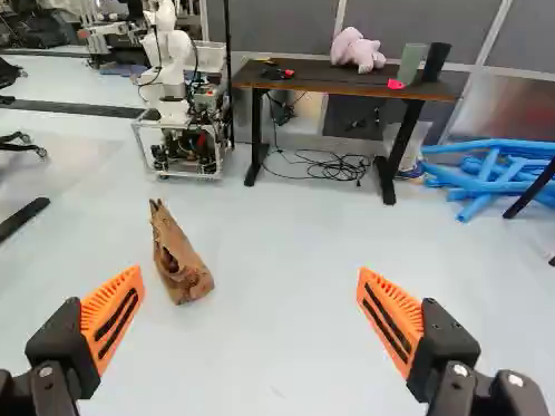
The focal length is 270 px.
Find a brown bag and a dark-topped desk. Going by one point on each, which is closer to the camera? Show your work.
Brown bag: at (182, 274), depth ≈ 92.5 cm
Dark-topped desk: at (319, 81), depth ≈ 134.7 cm
Compare the depths: 92.5 < 134.7
Answer: brown bag
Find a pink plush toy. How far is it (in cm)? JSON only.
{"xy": [359, 50], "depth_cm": 140.9}
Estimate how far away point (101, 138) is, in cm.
224.7
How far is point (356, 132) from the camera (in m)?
1.96
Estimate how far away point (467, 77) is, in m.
1.63
